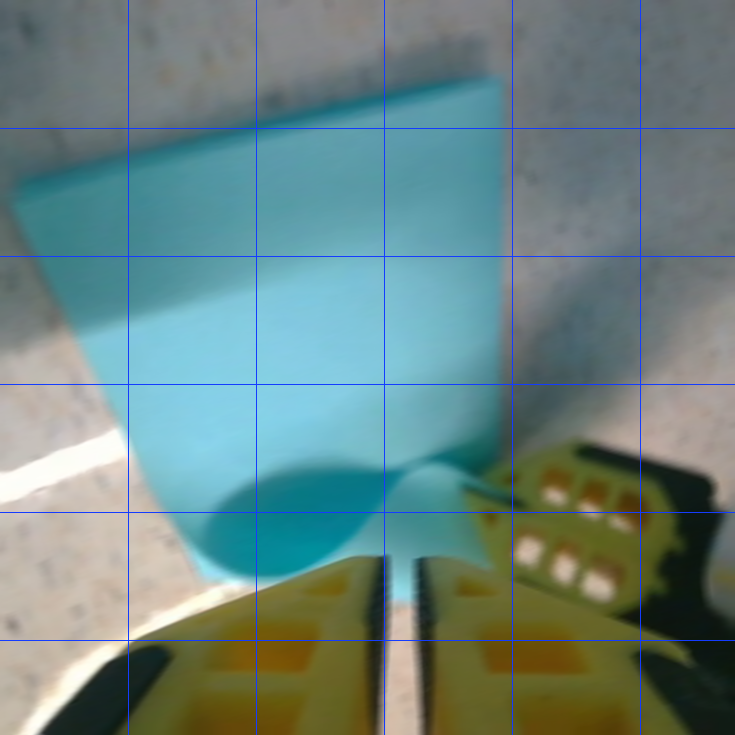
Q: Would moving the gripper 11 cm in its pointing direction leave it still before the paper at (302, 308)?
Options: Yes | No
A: No
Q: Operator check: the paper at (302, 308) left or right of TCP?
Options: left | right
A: left
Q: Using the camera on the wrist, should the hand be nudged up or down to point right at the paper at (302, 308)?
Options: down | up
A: up
